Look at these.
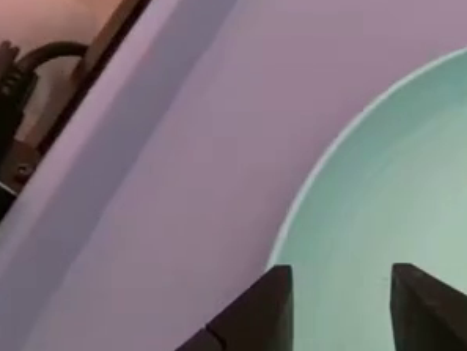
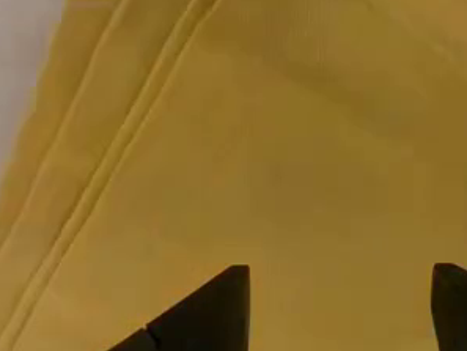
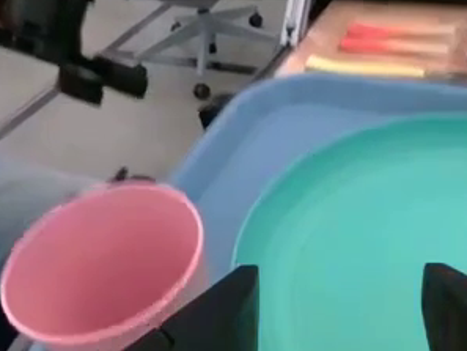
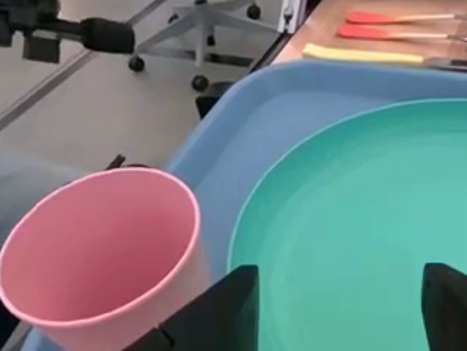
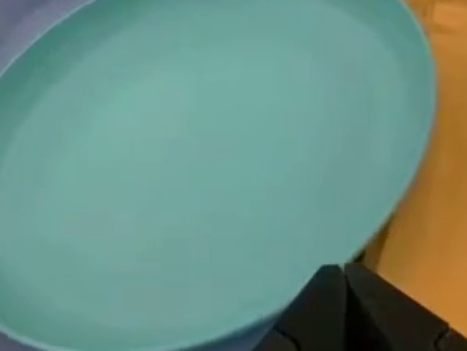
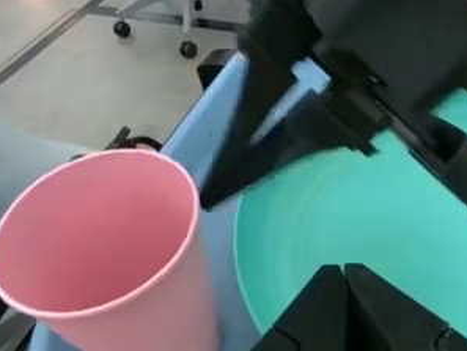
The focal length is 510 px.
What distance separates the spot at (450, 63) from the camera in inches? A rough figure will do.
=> 5 inches.
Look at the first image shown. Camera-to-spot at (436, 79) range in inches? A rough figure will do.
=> 7 inches.
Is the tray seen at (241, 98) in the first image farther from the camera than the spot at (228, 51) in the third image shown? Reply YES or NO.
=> NO.
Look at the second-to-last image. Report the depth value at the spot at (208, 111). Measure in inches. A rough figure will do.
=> 11 inches.
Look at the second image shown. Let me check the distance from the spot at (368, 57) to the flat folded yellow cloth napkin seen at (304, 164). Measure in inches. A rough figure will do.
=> 1 inch.
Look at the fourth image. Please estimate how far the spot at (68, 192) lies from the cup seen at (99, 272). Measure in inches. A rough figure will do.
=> 2 inches.
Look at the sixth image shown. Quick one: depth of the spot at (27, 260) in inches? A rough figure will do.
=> 8 inches.
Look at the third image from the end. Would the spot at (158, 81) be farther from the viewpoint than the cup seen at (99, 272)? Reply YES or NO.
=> YES.
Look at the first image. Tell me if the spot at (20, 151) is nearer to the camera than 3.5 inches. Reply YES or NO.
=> NO.
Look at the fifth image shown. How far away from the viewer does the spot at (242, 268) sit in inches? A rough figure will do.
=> 9 inches.
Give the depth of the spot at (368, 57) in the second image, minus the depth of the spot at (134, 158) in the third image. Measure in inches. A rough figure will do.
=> -70 inches.
